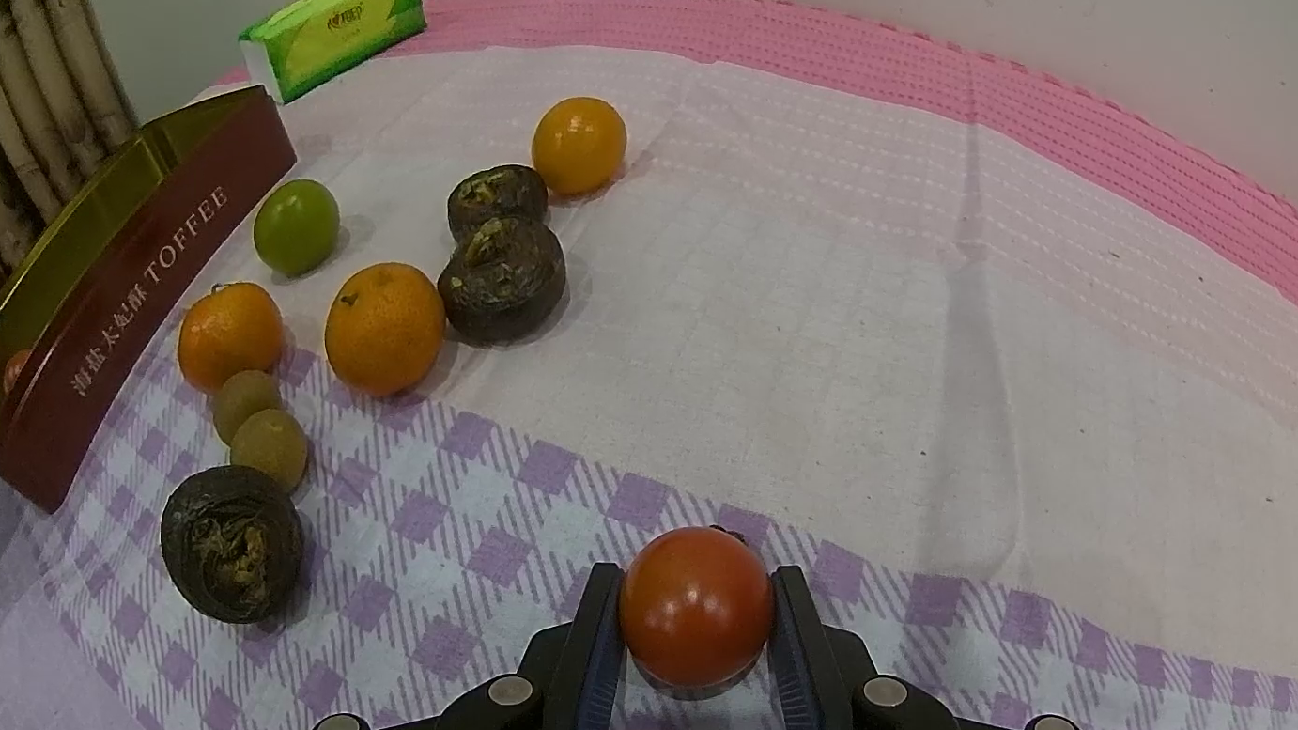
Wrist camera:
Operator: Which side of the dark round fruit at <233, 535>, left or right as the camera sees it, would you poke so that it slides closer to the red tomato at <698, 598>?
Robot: Left
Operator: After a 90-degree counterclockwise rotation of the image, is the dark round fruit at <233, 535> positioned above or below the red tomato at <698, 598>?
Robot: Below
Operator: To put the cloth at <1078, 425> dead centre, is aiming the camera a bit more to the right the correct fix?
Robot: Yes
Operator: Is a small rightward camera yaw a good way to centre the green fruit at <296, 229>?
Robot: No
